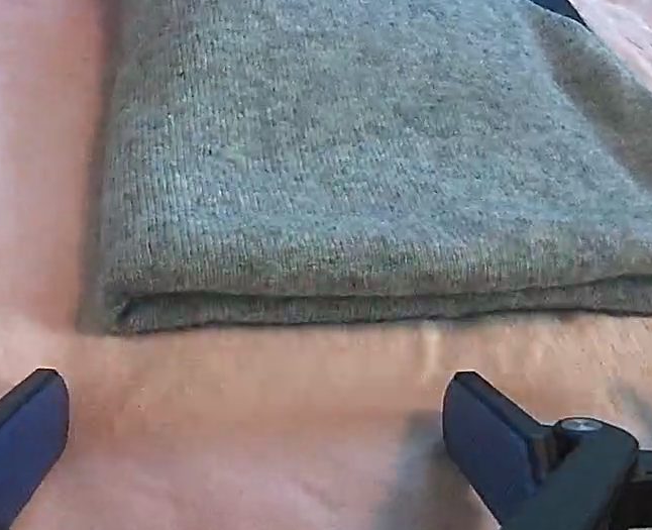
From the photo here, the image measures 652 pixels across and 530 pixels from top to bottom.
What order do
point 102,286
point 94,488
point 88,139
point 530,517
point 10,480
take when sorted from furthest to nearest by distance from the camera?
point 88,139, point 102,286, point 94,488, point 10,480, point 530,517

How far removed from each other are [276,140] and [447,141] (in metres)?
0.05

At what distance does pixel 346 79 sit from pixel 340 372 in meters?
0.09

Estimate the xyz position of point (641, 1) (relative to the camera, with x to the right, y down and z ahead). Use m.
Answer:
(0.203, -0.162, 0.429)

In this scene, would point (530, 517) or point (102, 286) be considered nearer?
point (530, 517)

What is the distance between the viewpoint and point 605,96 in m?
0.25

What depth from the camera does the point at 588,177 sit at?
22.0cm

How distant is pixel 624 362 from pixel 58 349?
5.66 inches

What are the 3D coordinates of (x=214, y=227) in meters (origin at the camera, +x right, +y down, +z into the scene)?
(-0.025, -0.008, 0.167)

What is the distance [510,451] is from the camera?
11.9 centimetres

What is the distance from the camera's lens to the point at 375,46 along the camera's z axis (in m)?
0.23

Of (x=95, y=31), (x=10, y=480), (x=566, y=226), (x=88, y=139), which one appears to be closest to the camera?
(x=10, y=480)

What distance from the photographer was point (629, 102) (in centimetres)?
24.6

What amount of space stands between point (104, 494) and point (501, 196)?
126mm

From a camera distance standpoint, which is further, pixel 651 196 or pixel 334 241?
pixel 651 196

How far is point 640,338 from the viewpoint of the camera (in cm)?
20.0

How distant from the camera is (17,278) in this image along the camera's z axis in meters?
0.17

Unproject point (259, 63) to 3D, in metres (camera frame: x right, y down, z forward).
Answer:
(-0.019, -0.057, 0.210)

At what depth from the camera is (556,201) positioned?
0.21 metres

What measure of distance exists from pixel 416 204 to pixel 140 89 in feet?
0.27

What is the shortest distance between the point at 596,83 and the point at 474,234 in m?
0.11

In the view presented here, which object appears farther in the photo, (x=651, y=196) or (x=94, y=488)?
(x=651, y=196)

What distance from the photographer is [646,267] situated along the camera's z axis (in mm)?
196
